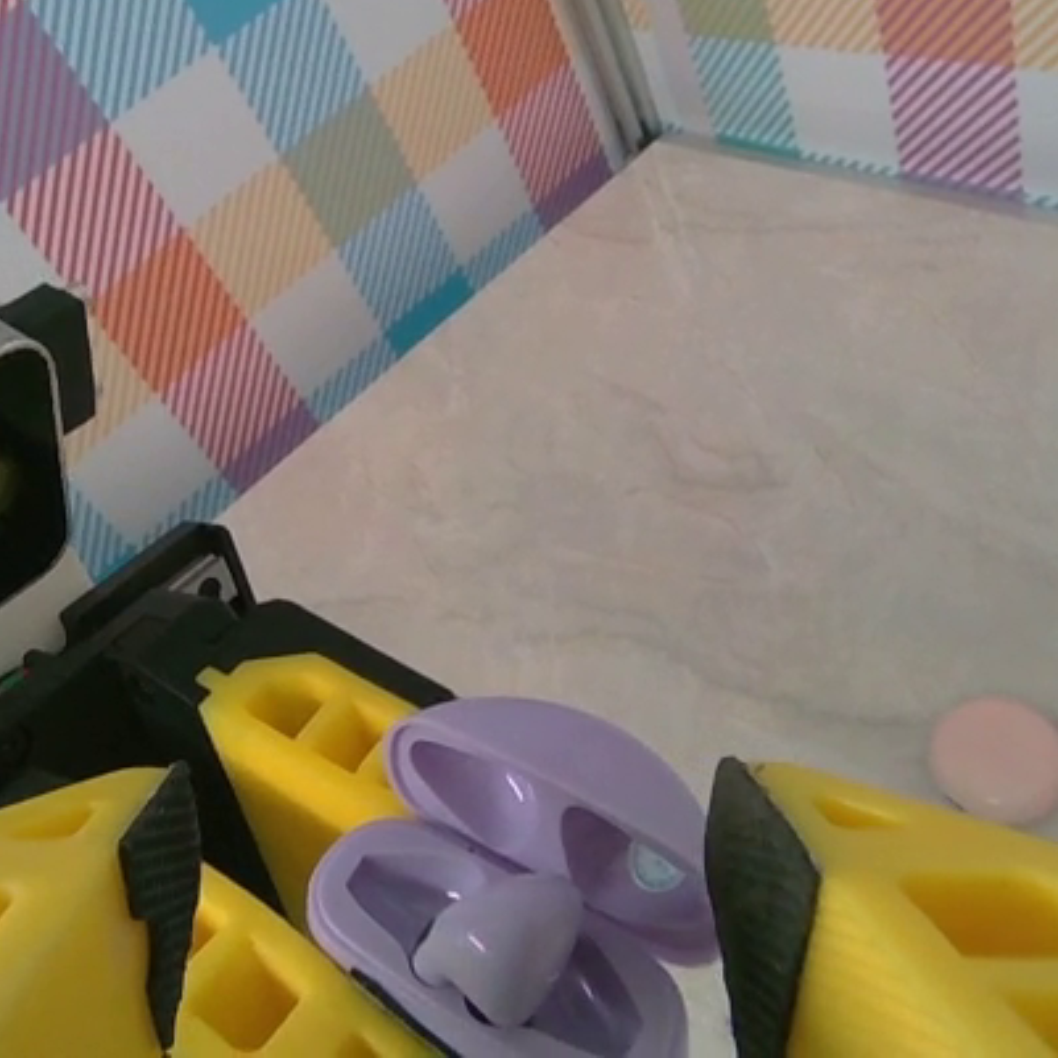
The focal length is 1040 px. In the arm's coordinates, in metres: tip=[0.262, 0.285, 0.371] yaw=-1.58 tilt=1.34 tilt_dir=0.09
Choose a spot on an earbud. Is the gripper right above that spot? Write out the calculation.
Earbud: at (502, 940)
Where the gripper would land: (526, 914)
Gap right in the image ≈ -0.003 m
Gap up in the image ≈ -0.002 m
Image right, in the arm's axes = (cos(yaw), sin(yaw)) = (cos(-1.58), sin(-1.58)) = (-0.009, -1.000)
Image up, in the arm's axes = (-sin(yaw), cos(yaw)) = (1.000, -0.009)
Move = gap right · image right + gap up · image up = -0.003 · (-0.009, -1.000) + (-0.002) · (1.000, -0.009) = (-0.002, 0.003) m
Goal = tip + move = (0.262, 0.285) + (-0.002, 0.003) = (0.260, 0.288) m
Distance to move = √((-0.002)² + 0.003²) = 0.004 m
Lined up (within 0.02 m)? 0.004 < 0.02, so yes
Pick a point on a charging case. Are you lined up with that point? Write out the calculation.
Charging case: at (513, 782)
Where the gripper would land: (526, 914)
Gap right in the image ≈ -0.001 m
Gap up in the image ≈ 0.016 m
Image right, in the arm's axes = (cos(yaw), sin(yaw)) = (cos(-1.58), sin(-1.58)) = (-0.009, -1.000)
Image up, in the arm's axes = (-sin(yaw), cos(yaw)) = (1.000, -0.009)
Move = gap right · image right + gap up · image up = -0.001 · (-0.009, -1.000) + 0.016 · (1.000, -0.009) = (0.016, 0.001) m
Goal = tip + move = (0.262, 0.285) + (0.016, 0.001) = (0.278, 0.286) m
Distance to move = √(0.016² + 0.001²) = 0.016 m
Lined up (within 0.02 m)? 0.016 < 0.02, so yes
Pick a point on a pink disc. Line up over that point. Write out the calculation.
Pink disc: at (1001, 761)
Where the gripper would land: (526, 914)
Gap right in the image ≈ 0.096 m
Gap up in the image ≈ 0.174 m
Image right, in the arm's axes = (cos(yaw), sin(yaw)) = (cos(-1.58), sin(-1.58)) = (-0.009, -1.000)
Image up, in the arm's axes = (-sin(yaw), cos(yaw)) = (1.000, -0.009)
Move = gap right · image right + gap up · image up = 0.096 · (-0.009, -1.000) + 0.174 · (1.000, -0.009) = (0.173, -0.098) m
Goal = tip + move = (0.262, 0.285) + (0.173, -0.098) = (0.435, 0.187) m
Distance to move = √(0.173² + (-0.098)²) = 0.199 m
Already lined up (within 0.02 m)? 0.199 ≥ 0.02, so no
